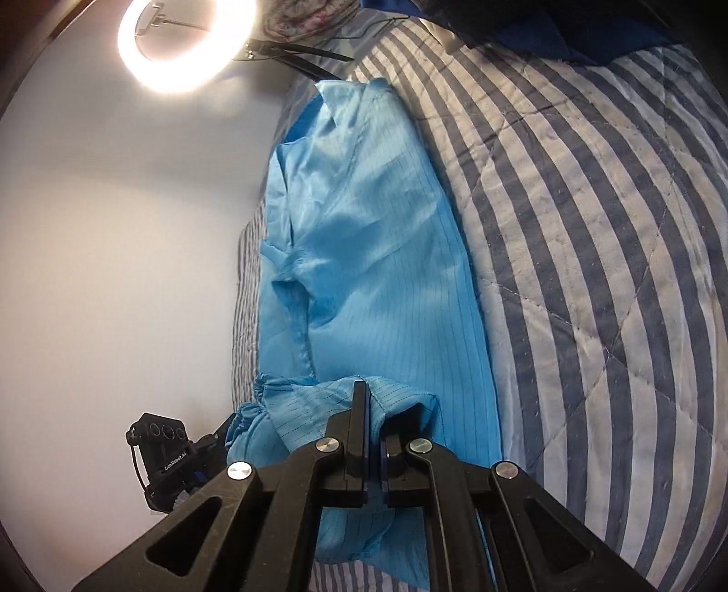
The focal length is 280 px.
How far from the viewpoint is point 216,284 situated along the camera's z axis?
1.932ft

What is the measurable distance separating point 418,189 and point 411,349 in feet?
0.311

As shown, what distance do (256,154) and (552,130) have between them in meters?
0.843

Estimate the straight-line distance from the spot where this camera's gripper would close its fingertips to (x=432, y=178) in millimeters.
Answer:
126

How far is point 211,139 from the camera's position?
60.7cm

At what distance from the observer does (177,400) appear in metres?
0.477

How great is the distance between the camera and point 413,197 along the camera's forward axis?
0.159 meters

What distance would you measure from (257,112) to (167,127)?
325 millimetres

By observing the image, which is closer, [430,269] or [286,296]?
[430,269]

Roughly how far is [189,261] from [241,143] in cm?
41.2

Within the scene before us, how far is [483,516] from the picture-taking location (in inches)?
2.39

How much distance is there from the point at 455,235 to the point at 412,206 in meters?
0.038

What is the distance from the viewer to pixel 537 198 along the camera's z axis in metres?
0.106

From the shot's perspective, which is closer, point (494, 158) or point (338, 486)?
point (338, 486)

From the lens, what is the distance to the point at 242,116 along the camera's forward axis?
0.678 meters

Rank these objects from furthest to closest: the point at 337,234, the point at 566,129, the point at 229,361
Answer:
the point at 229,361
the point at 337,234
the point at 566,129

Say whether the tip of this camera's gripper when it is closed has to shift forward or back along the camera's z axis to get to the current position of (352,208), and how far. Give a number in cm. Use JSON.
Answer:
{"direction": "forward", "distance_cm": 6.8}

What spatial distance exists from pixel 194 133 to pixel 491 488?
934 millimetres

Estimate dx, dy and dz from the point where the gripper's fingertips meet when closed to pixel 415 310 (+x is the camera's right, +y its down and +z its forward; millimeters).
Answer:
(26, -39, 26)

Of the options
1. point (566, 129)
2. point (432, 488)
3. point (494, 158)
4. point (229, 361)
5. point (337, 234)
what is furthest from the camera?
point (229, 361)

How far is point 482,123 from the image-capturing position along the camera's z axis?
0.131 m

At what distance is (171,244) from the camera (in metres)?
0.525

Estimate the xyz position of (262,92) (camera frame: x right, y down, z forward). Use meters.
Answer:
(-0.382, -0.826, 0.739)

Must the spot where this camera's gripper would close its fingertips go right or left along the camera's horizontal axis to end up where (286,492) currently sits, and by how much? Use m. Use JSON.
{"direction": "left", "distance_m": 0.021}

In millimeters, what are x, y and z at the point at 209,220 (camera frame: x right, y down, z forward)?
(-393, -239, 597)

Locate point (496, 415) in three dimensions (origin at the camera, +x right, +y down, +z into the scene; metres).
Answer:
(0.060, 0.046, 0.113)

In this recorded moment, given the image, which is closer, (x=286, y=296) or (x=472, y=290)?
(x=472, y=290)
